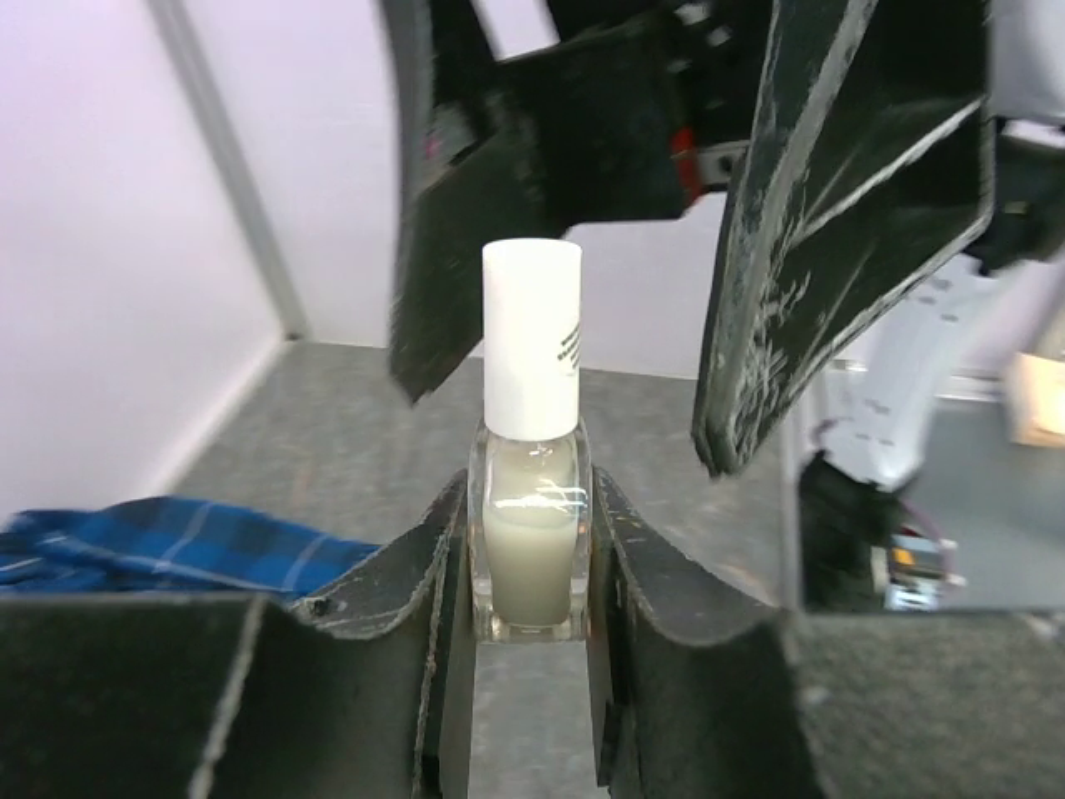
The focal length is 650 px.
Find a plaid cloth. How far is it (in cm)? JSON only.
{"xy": [160, 541], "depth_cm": 63.7}
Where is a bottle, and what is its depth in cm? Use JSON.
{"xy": [530, 465], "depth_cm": 10.8}
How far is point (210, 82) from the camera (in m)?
0.79
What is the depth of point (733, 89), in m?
0.16
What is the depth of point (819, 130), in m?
0.10
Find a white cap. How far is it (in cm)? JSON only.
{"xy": [530, 273], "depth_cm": 10.0}
